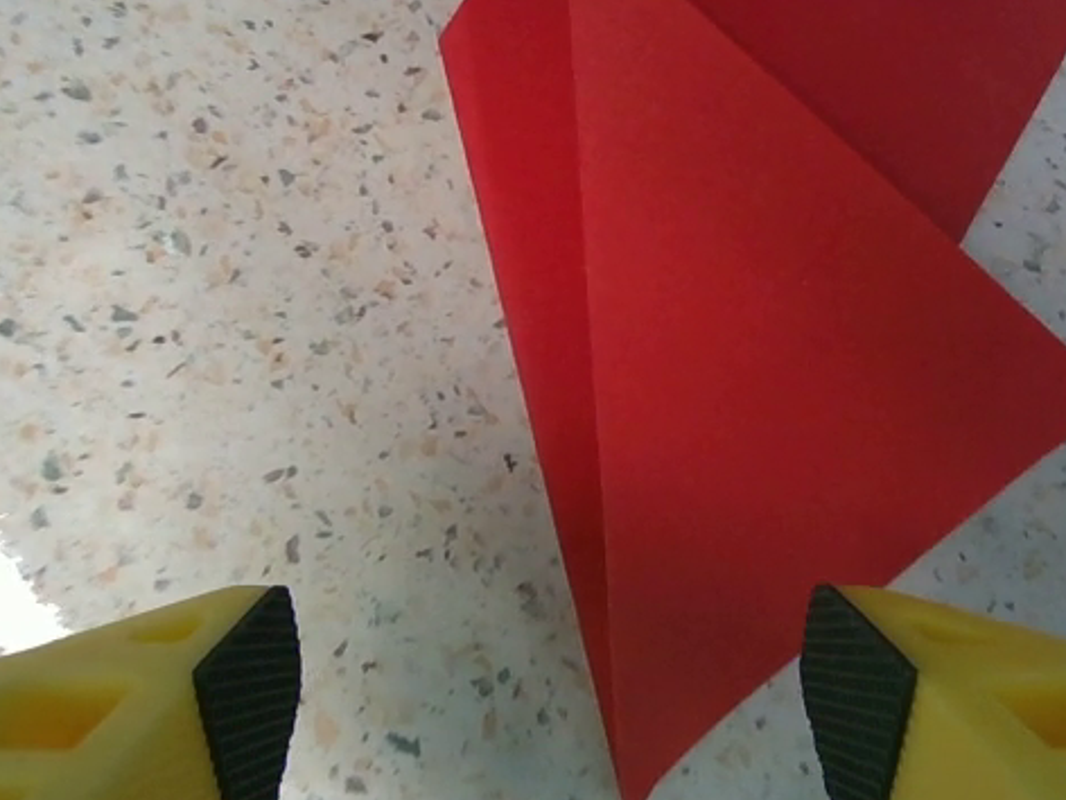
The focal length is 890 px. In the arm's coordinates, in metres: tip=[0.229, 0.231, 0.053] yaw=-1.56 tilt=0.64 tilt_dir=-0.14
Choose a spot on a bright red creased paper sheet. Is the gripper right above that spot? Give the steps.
Bright red creased paper sheet: at (778, 385)
Going straight down, the gripper lands at: (519, 575)
Gap right in the picture ≈ 0.031 m
Gap up in the picture ≈ 0.028 m
Picture right, in the arm's axes = (cos(yaw), sin(yaw)) = (cos(-1.56), sin(-1.56)) = (0.011, -1.000)
Picture up, in the arm's axes = (-sin(yaw), cos(yaw)) = (1.000, 0.011)
Move = gap right · picture right + gap up · picture up = 0.031 · (0.011, -1.000) + 0.028 · (1.000, 0.011) = (0.028, -0.031) m
New position = tip + move = (0.229, 0.231) + (0.028, -0.031) = (0.257, 0.200) m
Distance to move = √(0.028² + (-0.031)²) = 0.042 m
Lined up (within 0.02 m)? 0.042 ≥ 0.02, so no
